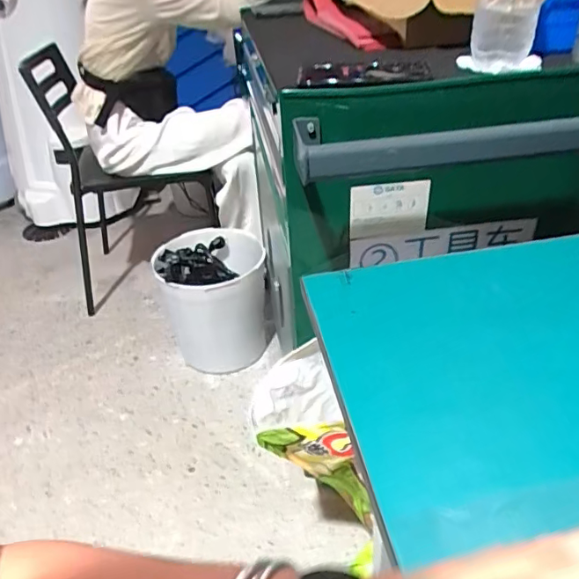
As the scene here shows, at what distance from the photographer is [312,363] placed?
31.12 inches

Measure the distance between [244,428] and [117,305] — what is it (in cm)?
64.8

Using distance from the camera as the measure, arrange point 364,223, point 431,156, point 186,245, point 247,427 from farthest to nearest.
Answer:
point 186,245
point 247,427
point 364,223
point 431,156

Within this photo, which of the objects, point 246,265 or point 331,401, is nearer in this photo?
point 331,401

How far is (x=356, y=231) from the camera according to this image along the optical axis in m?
0.698

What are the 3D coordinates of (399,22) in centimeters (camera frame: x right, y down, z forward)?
(16.0, -38.6, 76.5)

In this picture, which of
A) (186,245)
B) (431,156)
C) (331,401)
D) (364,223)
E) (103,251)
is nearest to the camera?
(431,156)

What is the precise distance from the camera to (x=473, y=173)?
2.088 ft

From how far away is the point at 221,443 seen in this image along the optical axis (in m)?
1.281

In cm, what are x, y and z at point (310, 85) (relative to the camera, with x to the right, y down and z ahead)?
(2.4, -24.1, 62.6)

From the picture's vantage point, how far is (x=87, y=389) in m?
1.455

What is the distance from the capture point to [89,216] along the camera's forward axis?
1.999 metres

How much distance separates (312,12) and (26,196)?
1.567 metres

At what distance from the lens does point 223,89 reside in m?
2.339

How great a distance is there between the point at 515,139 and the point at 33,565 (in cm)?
58.8

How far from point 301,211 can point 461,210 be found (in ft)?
0.845

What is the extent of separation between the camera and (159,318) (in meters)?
1.615

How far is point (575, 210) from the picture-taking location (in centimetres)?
72.1

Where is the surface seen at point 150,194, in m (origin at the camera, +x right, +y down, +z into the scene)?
(-0.535, -0.368, 2.041)

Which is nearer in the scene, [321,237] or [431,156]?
[431,156]

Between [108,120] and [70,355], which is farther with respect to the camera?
[70,355]

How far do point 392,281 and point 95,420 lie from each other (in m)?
1.087

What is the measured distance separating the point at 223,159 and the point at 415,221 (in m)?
0.895
